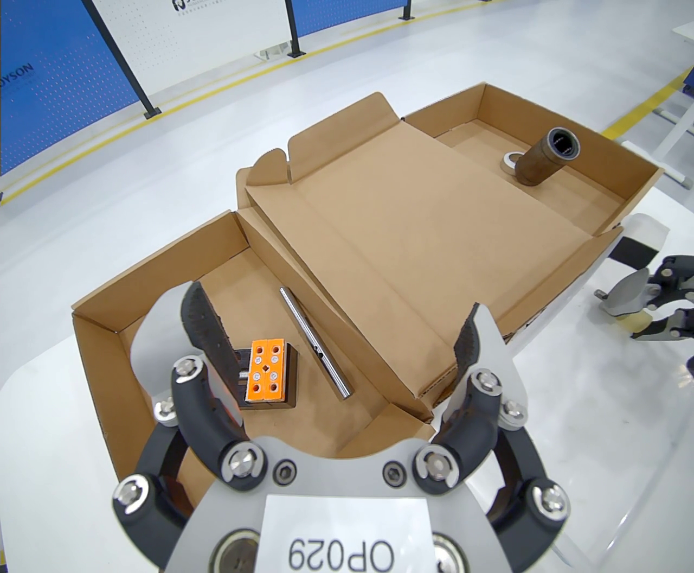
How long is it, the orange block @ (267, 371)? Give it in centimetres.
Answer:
5.6 cm
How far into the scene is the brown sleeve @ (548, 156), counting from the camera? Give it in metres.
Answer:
0.340 m
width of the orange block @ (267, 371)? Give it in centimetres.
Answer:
3.5 cm
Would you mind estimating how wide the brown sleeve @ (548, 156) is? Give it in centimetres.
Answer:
4.9 cm
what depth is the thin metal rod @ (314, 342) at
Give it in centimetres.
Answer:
28.7 cm
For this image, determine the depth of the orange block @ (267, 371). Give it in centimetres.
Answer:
23.7 cm
